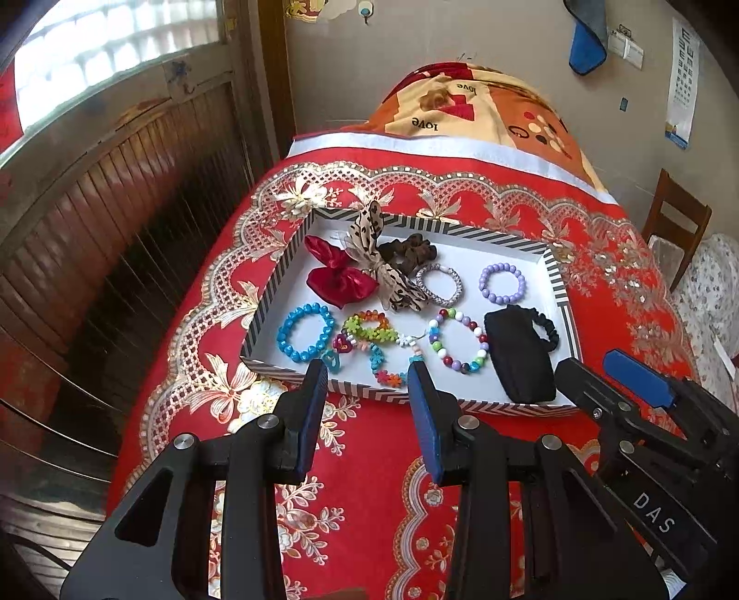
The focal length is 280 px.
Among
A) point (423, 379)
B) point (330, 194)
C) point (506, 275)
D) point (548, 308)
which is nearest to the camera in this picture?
point (423, 379)

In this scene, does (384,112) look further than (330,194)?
Yes

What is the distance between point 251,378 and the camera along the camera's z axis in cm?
25.8

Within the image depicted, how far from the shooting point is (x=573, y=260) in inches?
14.38

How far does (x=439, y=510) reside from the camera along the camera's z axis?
18.5 centimetres

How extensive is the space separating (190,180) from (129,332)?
0.982ft

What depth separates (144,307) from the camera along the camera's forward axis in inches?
14.28

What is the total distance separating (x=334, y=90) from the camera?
0.643 metres

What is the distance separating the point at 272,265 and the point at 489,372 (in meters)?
0.285

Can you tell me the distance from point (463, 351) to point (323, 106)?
30.72 inches

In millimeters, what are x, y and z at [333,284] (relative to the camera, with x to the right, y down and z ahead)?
(-33, -18, 291)

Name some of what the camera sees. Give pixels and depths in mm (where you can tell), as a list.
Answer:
- wooden slatted wall [115, 222]
- leopard bow [370, 240]: 325 mm
- silver bracelet [438, 284]
- folded orange blanket [485, 105]: 493 mm
- shallow white tray [508, 251]: 351 mm
- purple bead bracelet [503, 284]

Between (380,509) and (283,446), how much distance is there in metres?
0.177

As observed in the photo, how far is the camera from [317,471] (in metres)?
0.208

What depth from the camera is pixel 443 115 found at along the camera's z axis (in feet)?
1.519

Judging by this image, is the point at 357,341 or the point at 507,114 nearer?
the point at 357,341

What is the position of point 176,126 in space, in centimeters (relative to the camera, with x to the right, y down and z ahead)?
(-33.0, -30.8, 34.4)

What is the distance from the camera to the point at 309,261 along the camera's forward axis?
34.7 centimetres
